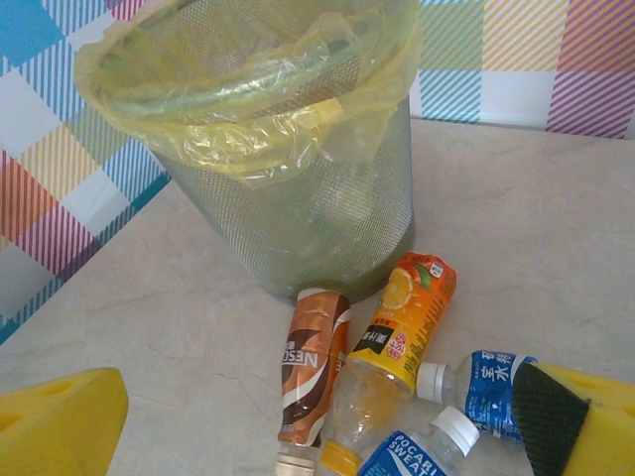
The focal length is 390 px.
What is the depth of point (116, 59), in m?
0.329
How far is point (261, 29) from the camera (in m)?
0.423
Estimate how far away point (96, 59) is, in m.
0.301
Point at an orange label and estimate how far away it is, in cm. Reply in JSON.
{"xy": [422, 283], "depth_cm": 35.4}
